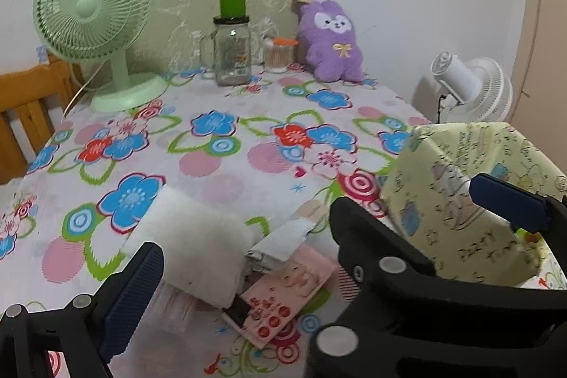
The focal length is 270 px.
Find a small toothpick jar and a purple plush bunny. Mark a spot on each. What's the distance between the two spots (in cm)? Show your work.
Small toothpick jar: pixel (278, 56), depth ≈ 57.9 cm
Purple plush bunny: pixel (331, 41), depth ≈ 53.3 cm
Difference across the image ≈ 11.7 cm
Depth difference = 57.9 − 53.3 = 4.6 cm
Distance = √(difference across the image² + depth difference²) = √(11.7² + 4.6²) = 12.6 cm
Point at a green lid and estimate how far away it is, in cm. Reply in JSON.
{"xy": [233, 6], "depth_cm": 44.7}
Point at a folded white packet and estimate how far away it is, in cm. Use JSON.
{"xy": [282, 242], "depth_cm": 20.6}
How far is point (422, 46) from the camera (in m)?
0.705
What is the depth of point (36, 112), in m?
0.533
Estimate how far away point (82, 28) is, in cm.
31.5
